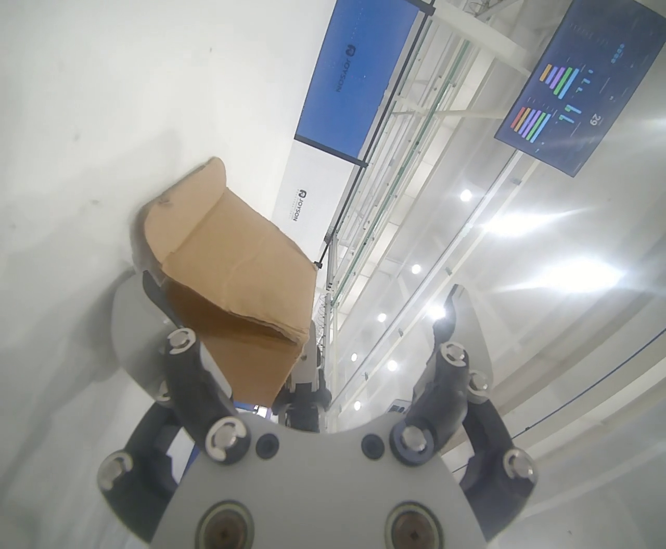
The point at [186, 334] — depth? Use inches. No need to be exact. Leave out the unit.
3
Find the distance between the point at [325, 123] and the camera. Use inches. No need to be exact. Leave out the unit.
102
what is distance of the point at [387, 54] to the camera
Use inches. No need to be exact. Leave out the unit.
89
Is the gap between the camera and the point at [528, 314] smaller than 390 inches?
yes
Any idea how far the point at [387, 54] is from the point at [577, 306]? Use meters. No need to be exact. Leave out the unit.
4.20
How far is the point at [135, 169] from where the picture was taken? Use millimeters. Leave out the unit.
77
